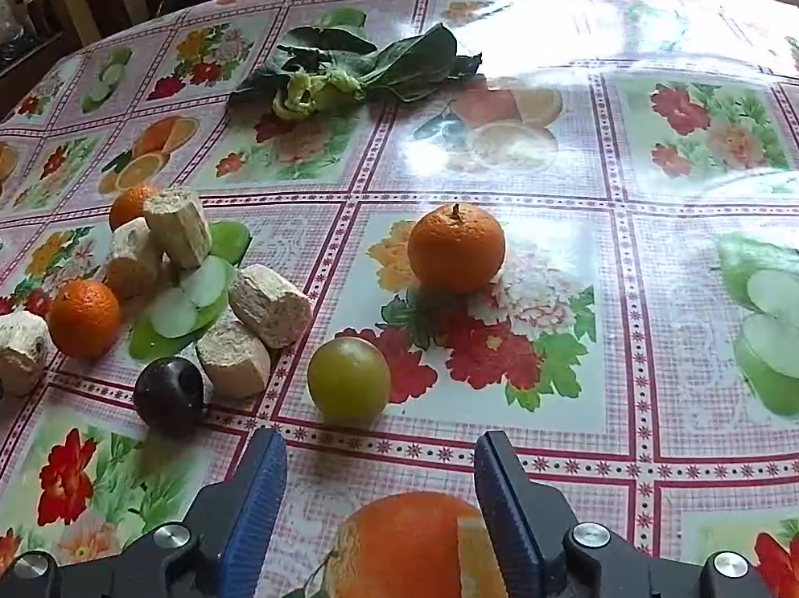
Suppose the green-yellow fruit seen at (x=347, y=379) and the dark plum switched positions. On which side of the dark plum would the green-yellow fruit seen at (x=347, y=379) then be, left or right?
Options: right | left
Answer: left
In a left-right flipped copy of this picture, which side would the dark plum be on relative to the green-yellow fruit seen at (x=347, y=379), right or left?
Options: right | left
Answer: right
